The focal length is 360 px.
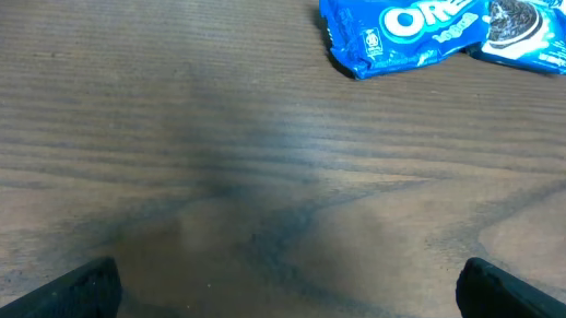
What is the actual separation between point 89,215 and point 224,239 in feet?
0.21

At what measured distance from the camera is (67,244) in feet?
0.53

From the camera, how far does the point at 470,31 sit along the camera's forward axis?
0.22m

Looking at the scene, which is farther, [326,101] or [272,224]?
[326,101]

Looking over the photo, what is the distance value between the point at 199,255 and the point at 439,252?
4.90 inches

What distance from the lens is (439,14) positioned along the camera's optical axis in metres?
0.22

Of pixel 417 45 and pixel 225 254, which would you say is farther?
pixel 417 45

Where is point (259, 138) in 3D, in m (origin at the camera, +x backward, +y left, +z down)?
(-0.198, 0.013, -0.012)

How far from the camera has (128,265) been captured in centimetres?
16.1

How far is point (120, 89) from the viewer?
7.70 inches

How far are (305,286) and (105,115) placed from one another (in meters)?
0.14

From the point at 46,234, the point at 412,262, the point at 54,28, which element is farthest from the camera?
the point at 54,28

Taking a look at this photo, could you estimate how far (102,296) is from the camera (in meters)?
0.09

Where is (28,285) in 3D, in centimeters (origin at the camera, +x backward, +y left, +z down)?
(-15.2, 10.8, 5.4)

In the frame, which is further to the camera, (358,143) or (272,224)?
(358,143)

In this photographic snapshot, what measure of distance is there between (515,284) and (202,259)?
0.422ft

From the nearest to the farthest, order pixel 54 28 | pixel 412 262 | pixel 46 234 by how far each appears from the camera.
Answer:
1. pixel 46 234
2. pixel 412 262
3. pixel 54 28

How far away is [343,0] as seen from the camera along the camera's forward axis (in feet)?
0.72

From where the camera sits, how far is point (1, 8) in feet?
0.67

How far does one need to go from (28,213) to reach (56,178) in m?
0.02

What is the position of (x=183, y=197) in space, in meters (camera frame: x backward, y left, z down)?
(-0.178, 0.050, 0.019)

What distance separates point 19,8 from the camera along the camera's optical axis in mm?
205

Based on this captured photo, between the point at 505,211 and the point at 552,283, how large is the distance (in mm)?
43
